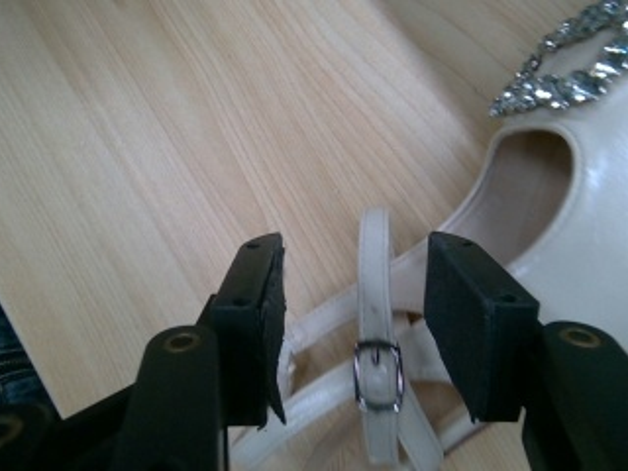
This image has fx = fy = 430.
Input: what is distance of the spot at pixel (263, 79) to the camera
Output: Approx. 194 millimeters.
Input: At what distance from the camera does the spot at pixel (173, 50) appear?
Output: Approx. 201 millimeters.
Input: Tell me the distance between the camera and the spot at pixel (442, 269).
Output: Approx. 92 millimeters.
